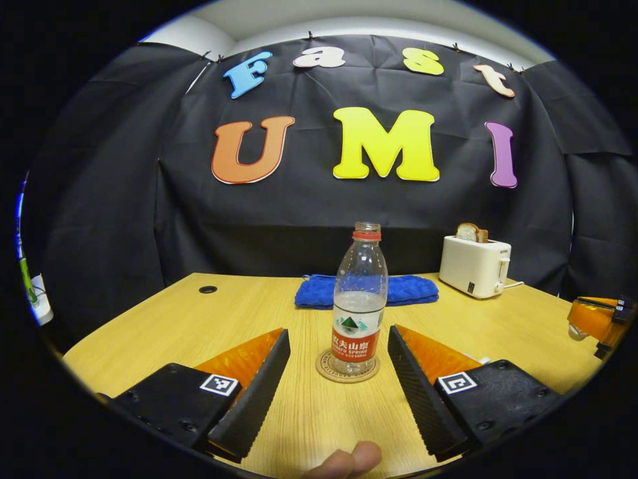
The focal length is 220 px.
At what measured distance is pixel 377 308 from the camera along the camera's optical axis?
0.680 ft

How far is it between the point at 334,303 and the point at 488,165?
2.544ft

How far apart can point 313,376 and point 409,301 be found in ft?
1.032

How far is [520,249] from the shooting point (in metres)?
0.536

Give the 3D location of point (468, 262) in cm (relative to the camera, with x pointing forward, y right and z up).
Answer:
(46.5, 39.8, -6.9)

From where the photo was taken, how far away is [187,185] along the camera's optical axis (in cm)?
67.6

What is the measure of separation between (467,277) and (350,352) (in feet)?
1.442

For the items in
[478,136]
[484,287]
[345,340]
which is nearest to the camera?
[345,340]

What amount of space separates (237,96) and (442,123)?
0.829 meters

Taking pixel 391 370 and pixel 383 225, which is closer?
pixel 391 370

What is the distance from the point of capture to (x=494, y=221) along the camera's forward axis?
56.7 centimetres

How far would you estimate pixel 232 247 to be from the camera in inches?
27.79

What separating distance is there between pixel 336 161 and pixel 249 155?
0.310 m

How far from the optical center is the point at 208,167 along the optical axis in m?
0.680

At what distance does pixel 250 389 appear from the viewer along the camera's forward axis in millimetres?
69

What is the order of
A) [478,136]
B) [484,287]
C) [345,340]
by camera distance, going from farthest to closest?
[478,136] → [484,287] → [345,340]

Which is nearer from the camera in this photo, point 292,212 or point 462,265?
point 462,265

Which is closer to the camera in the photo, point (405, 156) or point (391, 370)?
point (391, 370)

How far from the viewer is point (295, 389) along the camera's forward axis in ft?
0.637

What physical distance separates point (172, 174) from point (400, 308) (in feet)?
3.067

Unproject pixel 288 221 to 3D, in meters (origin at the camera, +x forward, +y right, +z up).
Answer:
(0.685, -0.099, 0.065)

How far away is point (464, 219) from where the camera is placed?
0.604 metres

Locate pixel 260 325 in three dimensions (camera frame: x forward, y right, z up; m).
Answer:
(0.361, -0.114, -0.182)
